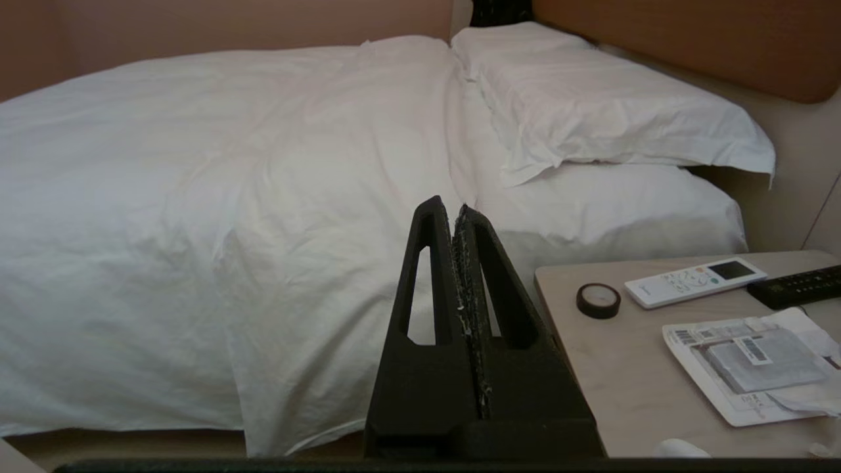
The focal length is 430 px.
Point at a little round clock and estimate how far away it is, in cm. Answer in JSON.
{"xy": [598, 301], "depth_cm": 56.9}
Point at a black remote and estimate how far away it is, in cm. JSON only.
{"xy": [799, 287], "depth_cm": 56.9}
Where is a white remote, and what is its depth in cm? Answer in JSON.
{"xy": [694, 281], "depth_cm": 59.5}
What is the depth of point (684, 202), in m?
0.69
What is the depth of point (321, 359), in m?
0.64
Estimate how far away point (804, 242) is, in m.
0.70
